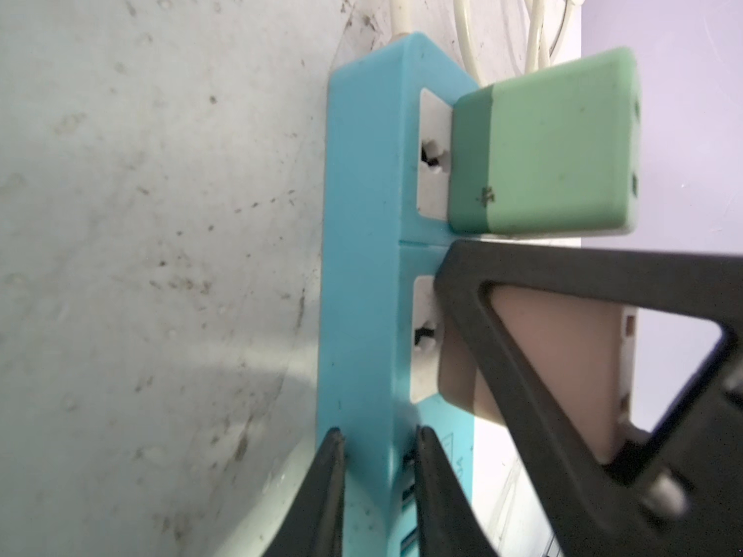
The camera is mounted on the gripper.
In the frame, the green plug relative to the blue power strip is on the right.
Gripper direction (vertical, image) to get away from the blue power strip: down.
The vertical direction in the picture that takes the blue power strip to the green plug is up.
